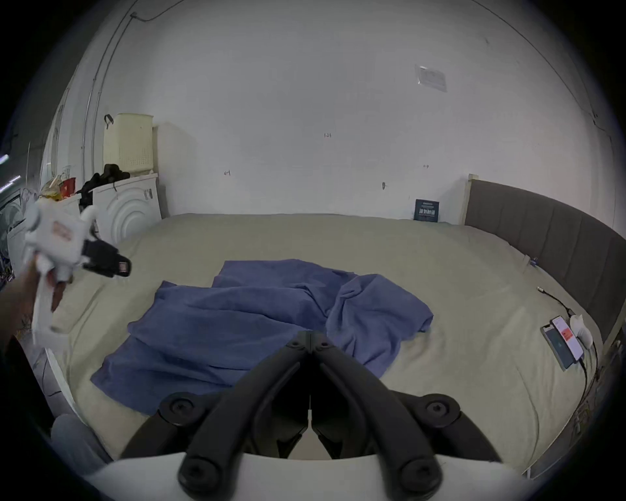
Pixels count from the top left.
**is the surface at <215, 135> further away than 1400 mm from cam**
no

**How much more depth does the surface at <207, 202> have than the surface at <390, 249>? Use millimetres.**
Estimated 576 mm.

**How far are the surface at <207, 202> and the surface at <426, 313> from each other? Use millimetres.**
About 1354 mm.

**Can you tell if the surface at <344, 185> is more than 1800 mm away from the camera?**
no

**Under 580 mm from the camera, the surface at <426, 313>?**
yes

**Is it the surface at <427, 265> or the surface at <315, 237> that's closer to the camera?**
the surface at <427, 265>

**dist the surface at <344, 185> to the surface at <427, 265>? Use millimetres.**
717 mm or so.

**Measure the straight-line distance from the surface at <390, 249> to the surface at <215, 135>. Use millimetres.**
~1228 mm

